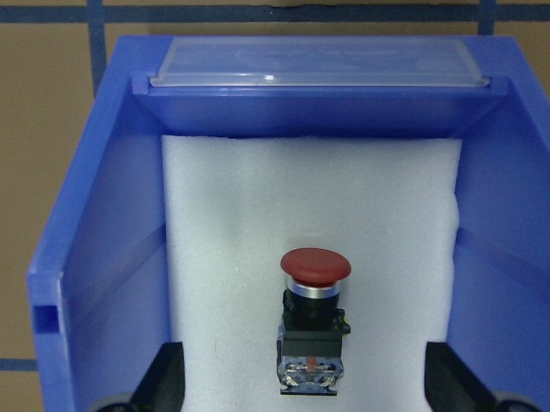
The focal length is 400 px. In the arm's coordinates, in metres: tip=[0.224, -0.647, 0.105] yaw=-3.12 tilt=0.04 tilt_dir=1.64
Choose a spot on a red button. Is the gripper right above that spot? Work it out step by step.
Red button: at (318, 268)
Spot straight below the gripper: (301, 301)
Offset right in the picture ≈ 0.009 m
Offset up in the picture ≈ 0.018 m
Picture right, in the arm's axes = (cos(yaw), sin(yaw)) = (cos(-3.12), sin(-3.12)) = (-1.000, -0.022)
Picture up, in the arm's axes = (-sin(yaw), cos(yaw)) = (0.022, -1.000)
Move = offset right * picture right + offset up * picture up = 0.009 * (-1.000, -0.022) + 0.018 * (0.022, -1.000) = (-0.009, -0.018) m
Target = tip + move = (0.224, -0.647) + (-0.009, -0.018) = (0.215, -0.665) m
Length of the move = sqrt((-0.009)^2 + (-0.018)^2) = 0.02012 m
Lined up (within 0.02 m)? 0.02012 >= 0.02, so no
